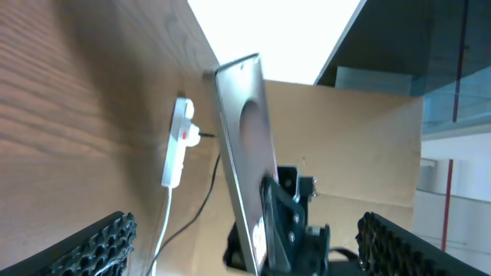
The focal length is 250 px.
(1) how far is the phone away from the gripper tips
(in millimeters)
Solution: 95 millimetres
